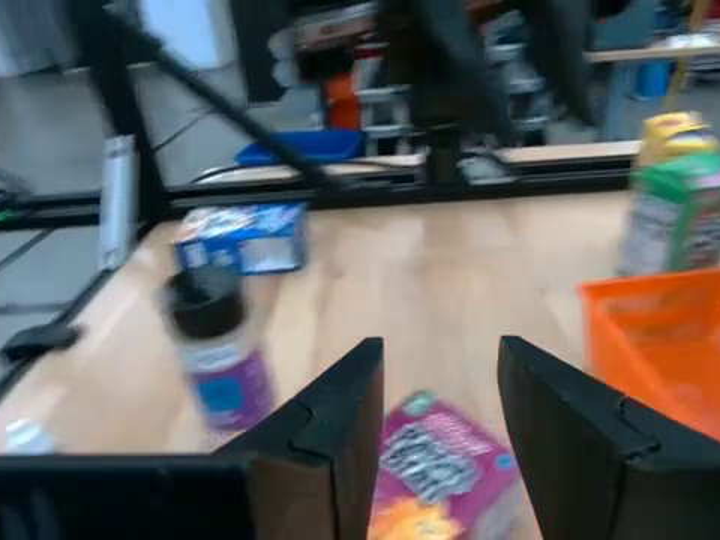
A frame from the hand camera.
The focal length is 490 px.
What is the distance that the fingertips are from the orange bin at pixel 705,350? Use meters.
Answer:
The distance from the fingertips to the orange bin at pixel 705,350 is 0.319 meters.
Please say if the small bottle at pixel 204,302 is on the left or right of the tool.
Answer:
To center on the small bottle at pixel 204,302, the arm must translate left.
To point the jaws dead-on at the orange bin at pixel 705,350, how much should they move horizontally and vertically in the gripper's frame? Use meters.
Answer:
Aligning the claw with the orange bin at pixel 705,350 in the gripper frame takes 0.213 meters right and 0.117 meters down.
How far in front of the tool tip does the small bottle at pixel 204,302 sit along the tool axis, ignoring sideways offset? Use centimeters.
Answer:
The approach depth from the fingertips to the small bottle at pixel 204,302 is about 12.7 centimeters.
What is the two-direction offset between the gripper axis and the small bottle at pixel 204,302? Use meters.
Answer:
To line the gripper up with the small bottle at pixel 204,302 in its own frame, it should move 0.105 meters left and 0.044 meters down.
